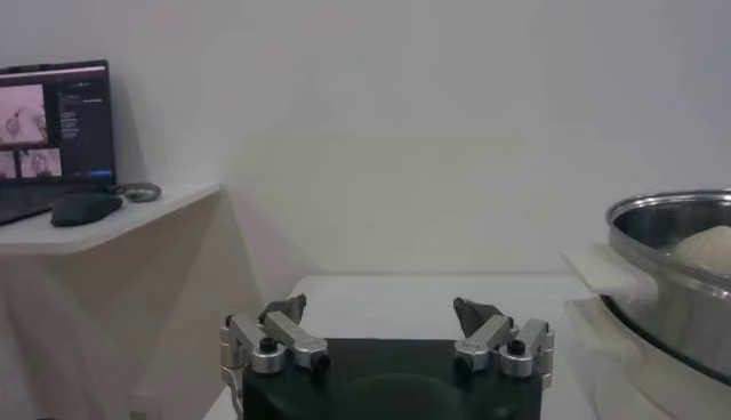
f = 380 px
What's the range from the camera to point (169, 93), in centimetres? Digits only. 76.7
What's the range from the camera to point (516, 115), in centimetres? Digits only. 66.7
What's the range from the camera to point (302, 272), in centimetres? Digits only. 81.4
